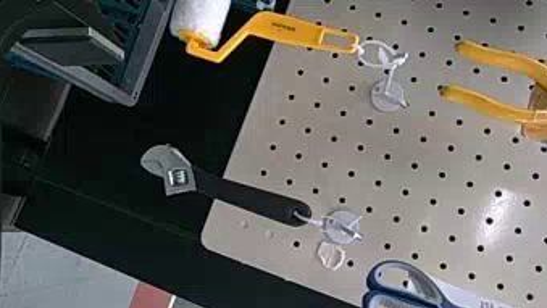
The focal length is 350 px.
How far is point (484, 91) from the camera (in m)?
0.357
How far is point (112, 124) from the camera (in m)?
0.443
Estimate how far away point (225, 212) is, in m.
0.367
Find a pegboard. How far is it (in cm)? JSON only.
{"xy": [486, 208], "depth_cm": 34.7}
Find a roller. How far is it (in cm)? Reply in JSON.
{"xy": [294, 34], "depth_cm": 29.4}
